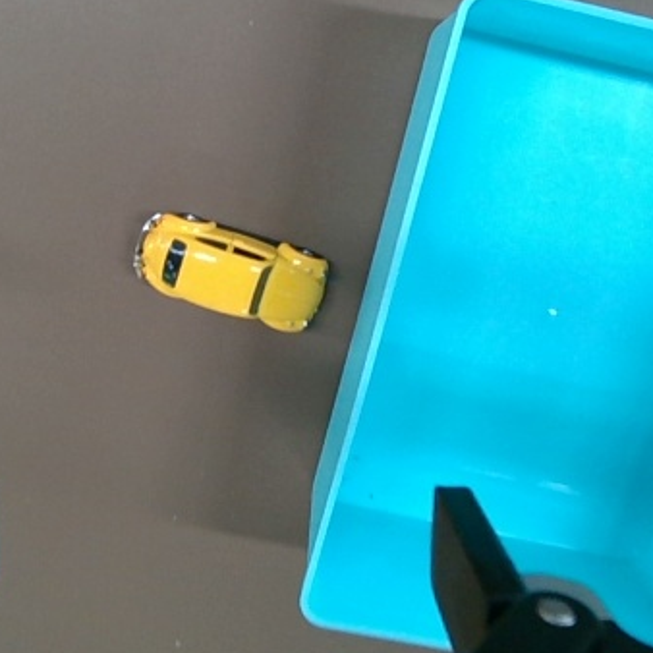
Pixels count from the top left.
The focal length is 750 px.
* **the car at (x=228, y=275) longest visible dimension:** 10.8 centimetres
* **breadth of the car at (x=228, y=275):** 4.6 centimetres
* **the car at (x=228, y=275) distance to camera:** 40.7 centimetres
